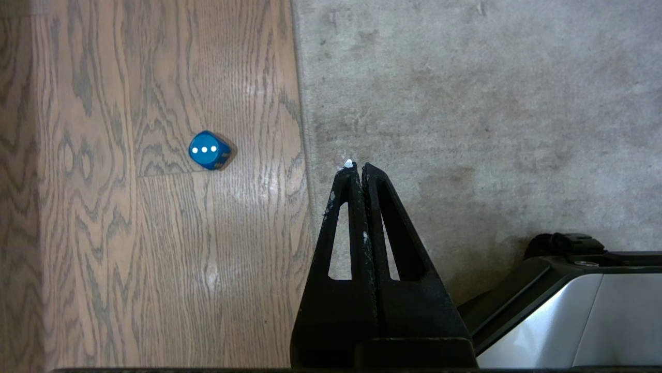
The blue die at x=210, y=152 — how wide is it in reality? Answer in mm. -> Maybe 58 mm.
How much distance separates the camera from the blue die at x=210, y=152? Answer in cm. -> The camera is 51.7 cm from the blue die at x=210, y=152.
